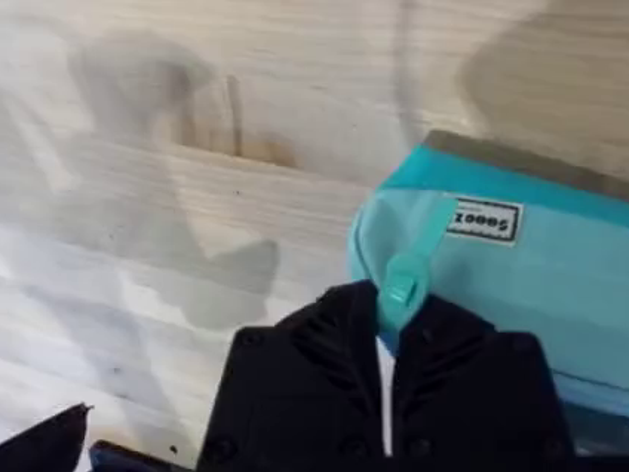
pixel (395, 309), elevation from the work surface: 0.144 m
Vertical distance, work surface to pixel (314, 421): 0.196 m
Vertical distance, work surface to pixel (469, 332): 0.154 m
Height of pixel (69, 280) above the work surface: 0.000 m
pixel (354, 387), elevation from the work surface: 0.183 m
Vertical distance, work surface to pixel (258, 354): 0.181 m
